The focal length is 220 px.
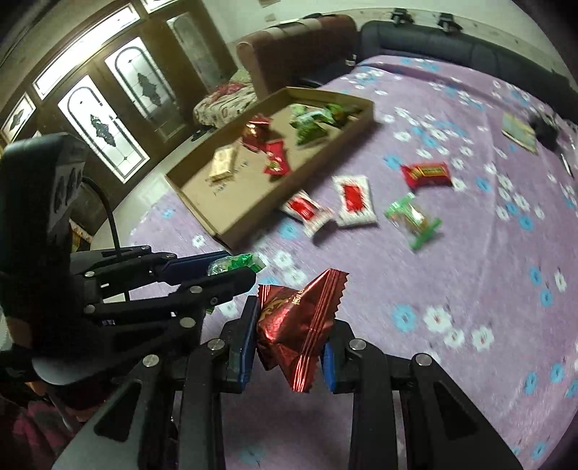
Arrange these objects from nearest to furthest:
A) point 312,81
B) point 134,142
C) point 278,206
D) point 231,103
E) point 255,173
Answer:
point 278,206 → point 255,173 → point 312,81 → point 231,103 → point 134,142

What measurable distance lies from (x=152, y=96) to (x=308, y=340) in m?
3.19

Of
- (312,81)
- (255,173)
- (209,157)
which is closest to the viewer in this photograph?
(255,173)

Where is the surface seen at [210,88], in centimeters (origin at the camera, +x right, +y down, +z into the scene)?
(-106.2, -216.9, 242.1)

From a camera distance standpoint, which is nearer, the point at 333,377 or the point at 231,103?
the point at 333,377

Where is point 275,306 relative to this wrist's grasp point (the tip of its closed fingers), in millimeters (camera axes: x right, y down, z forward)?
(-6, -9, -34)

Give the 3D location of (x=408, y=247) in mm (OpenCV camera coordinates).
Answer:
(113, 3, 184)

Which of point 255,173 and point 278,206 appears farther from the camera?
point 255,173

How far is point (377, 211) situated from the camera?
0.21 m

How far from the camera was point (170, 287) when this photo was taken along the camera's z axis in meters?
0.24

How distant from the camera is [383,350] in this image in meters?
0.15

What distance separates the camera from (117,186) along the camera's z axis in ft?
7.51

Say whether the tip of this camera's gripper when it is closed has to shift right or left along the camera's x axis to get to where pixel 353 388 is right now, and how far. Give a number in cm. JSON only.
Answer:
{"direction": "right", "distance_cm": 2.2}

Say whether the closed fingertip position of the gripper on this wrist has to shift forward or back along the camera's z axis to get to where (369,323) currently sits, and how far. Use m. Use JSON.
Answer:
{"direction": "forward", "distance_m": 0.034}

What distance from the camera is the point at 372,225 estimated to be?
0.21 meters

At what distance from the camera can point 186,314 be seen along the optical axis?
9.6cm

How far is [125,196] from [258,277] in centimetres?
320.1

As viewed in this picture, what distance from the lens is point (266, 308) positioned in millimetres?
100

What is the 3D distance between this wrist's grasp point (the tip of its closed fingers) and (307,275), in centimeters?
7.6

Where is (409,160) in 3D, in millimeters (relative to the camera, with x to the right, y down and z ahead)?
(156, -106, 237)

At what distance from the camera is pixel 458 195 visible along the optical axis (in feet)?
0.62

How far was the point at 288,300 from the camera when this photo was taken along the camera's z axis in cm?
8.8

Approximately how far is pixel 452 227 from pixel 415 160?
0.11 m

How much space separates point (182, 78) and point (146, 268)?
3.18 metres

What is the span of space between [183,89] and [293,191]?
3.09m

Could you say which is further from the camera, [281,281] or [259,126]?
[259,126]

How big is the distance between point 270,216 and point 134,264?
16.3 centimetres
